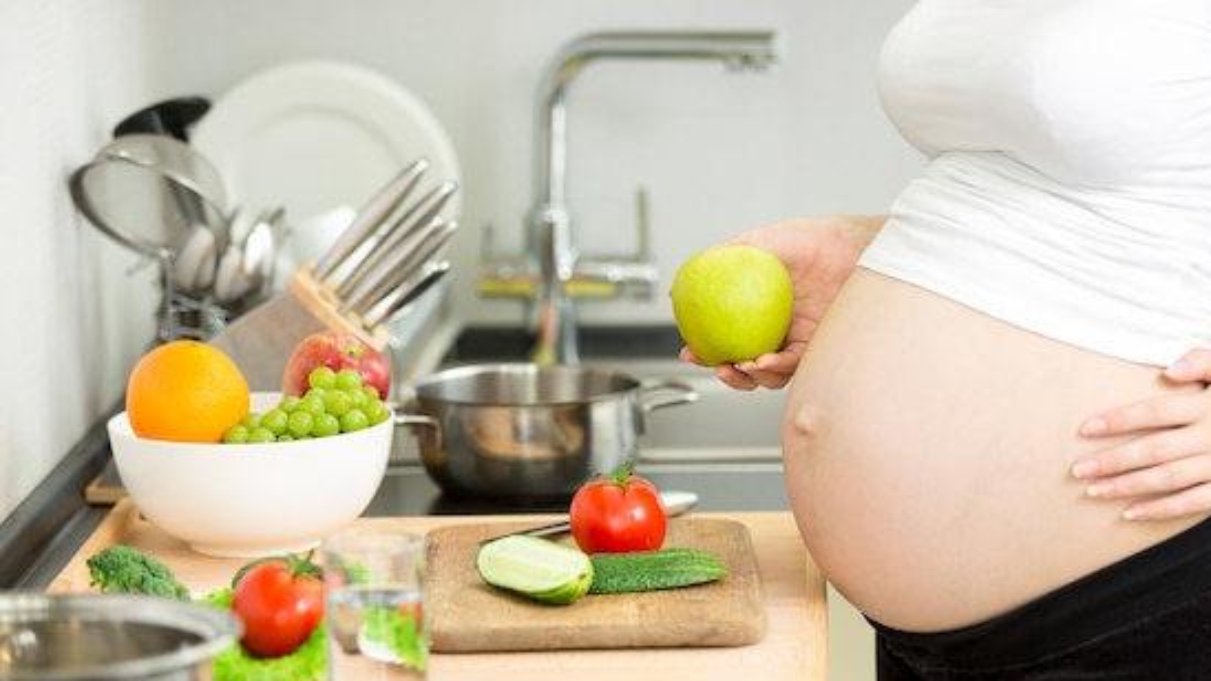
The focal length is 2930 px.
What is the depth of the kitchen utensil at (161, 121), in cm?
269.5
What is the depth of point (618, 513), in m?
2.008
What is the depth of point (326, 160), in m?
2.983
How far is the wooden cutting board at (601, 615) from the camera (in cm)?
185.8
